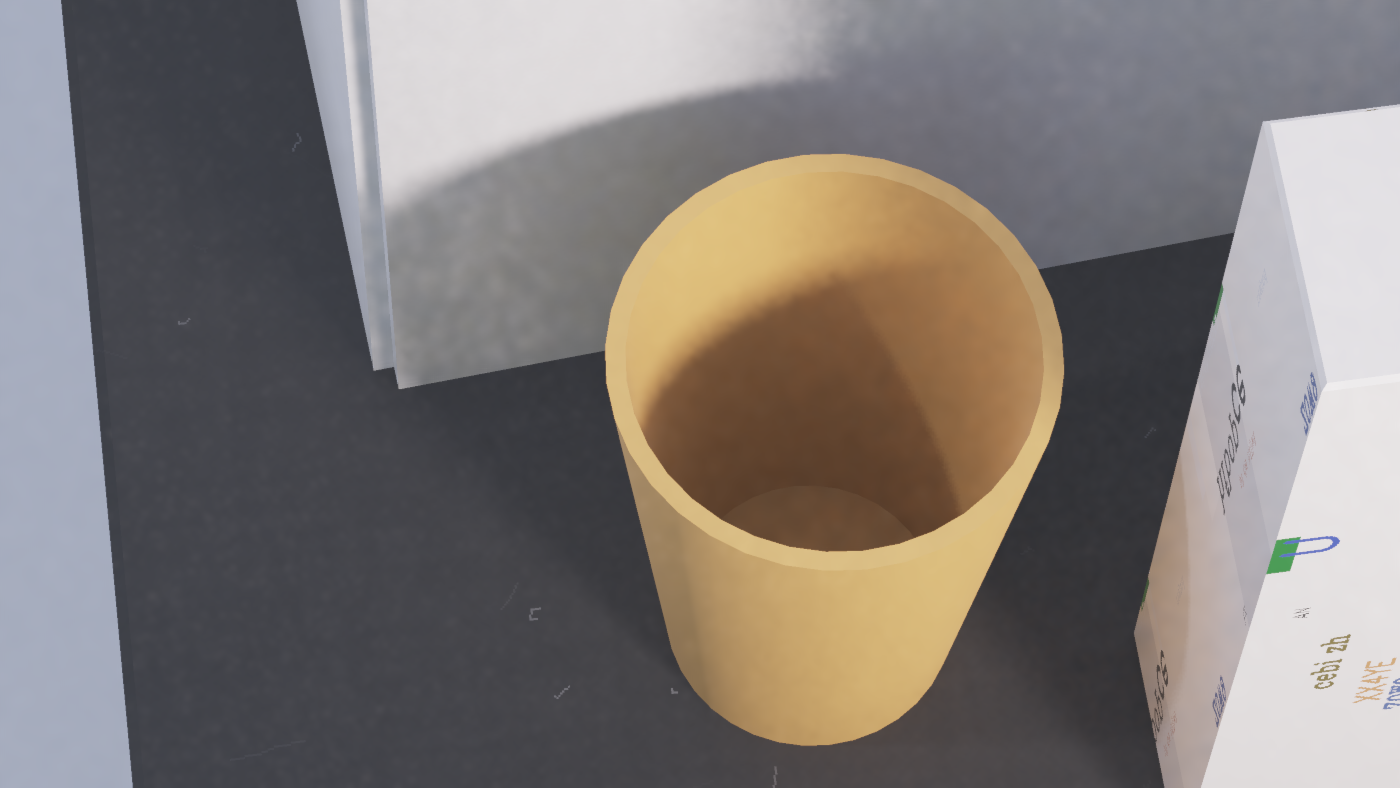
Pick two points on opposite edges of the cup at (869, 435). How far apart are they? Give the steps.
True size: about 6.6 cm
Endpoints: (633, 494), (1061, 388)
Size in pixels = sqrt((1061 - 633)^2 + (494 - 388)^2) = 441 px
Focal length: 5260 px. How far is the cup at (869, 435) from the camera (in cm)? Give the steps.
Distance from the camera = focal length * true size / size in pixels = 5260 * 6.6 / 441 = 78.7 cm
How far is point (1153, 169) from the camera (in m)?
0.874
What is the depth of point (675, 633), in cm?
84.8
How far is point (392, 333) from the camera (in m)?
0.875
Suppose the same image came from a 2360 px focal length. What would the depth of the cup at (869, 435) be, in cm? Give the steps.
Distance from the camera = focal length * true size / size in pixels = 2360 * 6.6 / 441 = 35.3 cm
